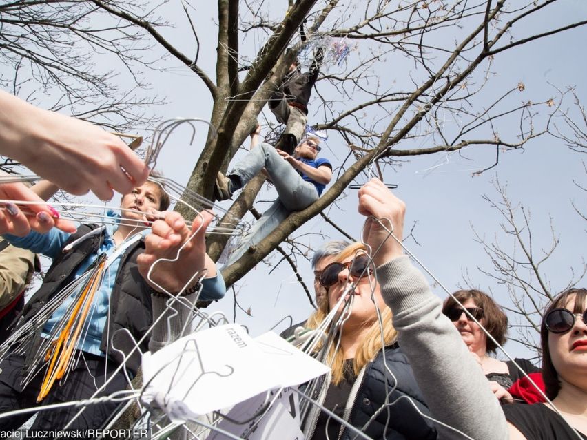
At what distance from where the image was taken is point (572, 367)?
135 cm

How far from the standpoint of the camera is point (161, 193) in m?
2.26

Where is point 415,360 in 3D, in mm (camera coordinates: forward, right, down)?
(1118, 286, 331)

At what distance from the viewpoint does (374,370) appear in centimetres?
132

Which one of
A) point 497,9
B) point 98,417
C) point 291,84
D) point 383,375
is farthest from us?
point 291,84

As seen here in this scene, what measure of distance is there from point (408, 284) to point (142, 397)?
655 mm

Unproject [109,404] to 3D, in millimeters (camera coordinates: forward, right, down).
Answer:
(1690, -640, 644)

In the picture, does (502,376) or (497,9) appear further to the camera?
(497,9)

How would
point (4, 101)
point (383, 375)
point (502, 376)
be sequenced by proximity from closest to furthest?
point (4, 101), point (383, 375), point (502, 376)

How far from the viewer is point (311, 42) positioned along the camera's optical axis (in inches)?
135

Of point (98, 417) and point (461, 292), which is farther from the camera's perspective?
point (461, 292)

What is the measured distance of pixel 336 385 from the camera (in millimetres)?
1387

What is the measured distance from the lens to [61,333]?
1.67 meters

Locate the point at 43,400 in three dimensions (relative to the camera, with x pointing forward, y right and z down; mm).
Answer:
(1686, -865, 626)

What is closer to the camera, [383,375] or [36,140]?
[36,140]

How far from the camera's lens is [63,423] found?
1631mm

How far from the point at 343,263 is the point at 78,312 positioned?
0.95m

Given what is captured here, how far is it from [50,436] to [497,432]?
1.32 meters

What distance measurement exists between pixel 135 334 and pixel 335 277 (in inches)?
29.1

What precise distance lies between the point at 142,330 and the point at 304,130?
2.31 meters

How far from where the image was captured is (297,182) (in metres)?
3.20

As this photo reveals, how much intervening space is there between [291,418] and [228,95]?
8.29ft

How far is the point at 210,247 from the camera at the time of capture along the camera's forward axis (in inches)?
108
